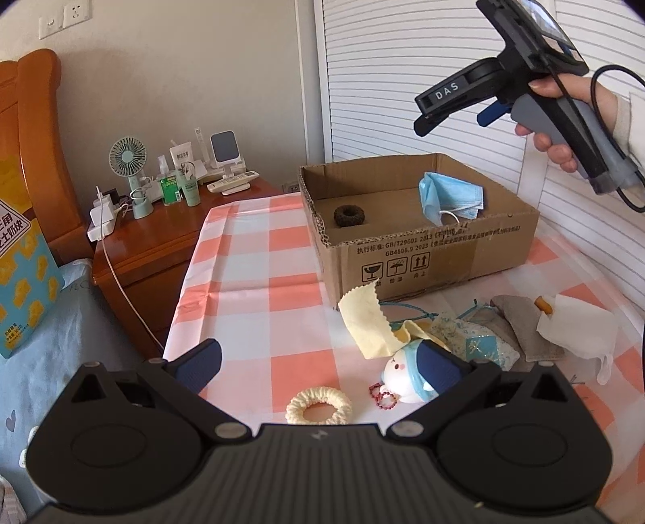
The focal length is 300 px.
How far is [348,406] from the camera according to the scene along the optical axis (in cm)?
20.2

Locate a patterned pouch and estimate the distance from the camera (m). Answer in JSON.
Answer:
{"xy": [472, 341], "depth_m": 0.209}

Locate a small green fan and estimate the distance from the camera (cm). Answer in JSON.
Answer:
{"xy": [128, 161], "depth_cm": 60.0}

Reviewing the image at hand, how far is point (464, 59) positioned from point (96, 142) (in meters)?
0.996

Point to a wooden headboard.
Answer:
(24, 161)

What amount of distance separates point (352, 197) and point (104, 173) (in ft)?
2.537

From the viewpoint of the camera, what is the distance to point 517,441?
48 millimetres

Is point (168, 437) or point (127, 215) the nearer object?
point (168, 437)

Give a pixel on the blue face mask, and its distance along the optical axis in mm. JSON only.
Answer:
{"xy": [452, 197], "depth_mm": 381}

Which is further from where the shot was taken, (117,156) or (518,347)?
(117,156)

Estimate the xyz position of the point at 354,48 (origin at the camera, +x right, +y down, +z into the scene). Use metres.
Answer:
(0.106, -0.667, 0.712)

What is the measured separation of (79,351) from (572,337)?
670mm

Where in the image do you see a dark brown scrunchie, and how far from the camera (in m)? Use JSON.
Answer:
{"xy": [349, 215], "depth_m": 0.412}

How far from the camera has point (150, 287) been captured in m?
0.568

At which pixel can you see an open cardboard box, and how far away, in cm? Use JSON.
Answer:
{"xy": [435, 257], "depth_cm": 27.5}

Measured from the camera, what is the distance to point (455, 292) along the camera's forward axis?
0.987ft

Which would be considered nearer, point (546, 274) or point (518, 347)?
point (518, 347)

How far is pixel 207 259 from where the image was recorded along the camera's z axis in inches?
15.24

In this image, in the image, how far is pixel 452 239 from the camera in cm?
26.6

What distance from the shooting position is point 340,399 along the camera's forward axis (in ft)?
0.677

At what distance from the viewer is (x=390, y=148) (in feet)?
2.622

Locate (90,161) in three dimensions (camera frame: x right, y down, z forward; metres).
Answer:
(-0.692, -0.334, 0.666)

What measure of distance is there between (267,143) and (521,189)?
0.825 metres
